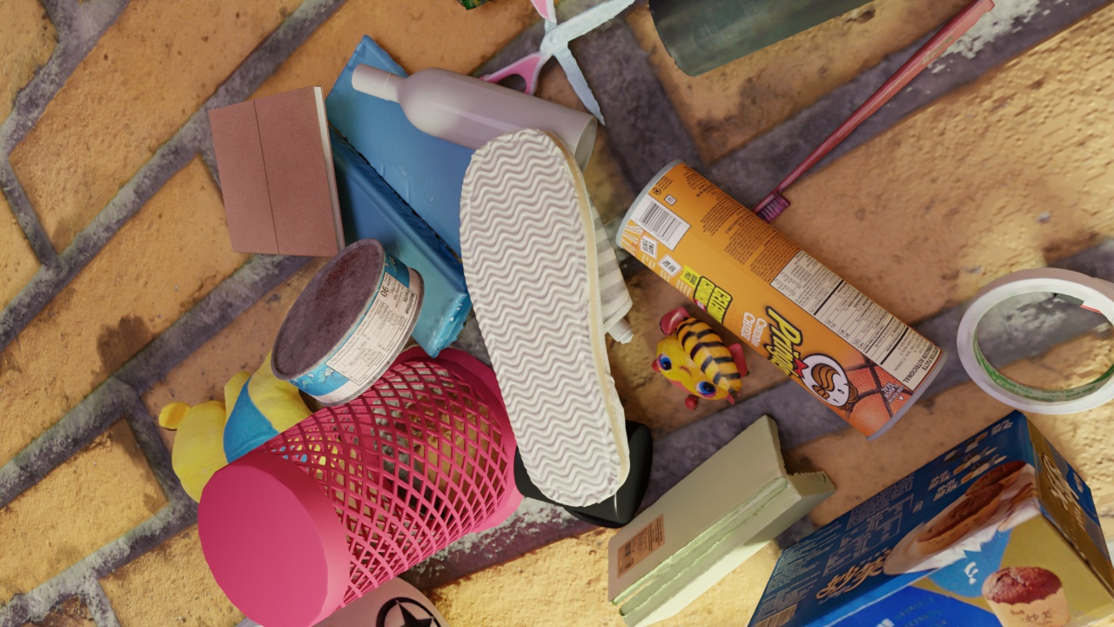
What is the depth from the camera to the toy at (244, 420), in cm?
82.1
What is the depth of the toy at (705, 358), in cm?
57.8
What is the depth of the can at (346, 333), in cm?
62.8
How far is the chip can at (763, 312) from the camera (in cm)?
54.1
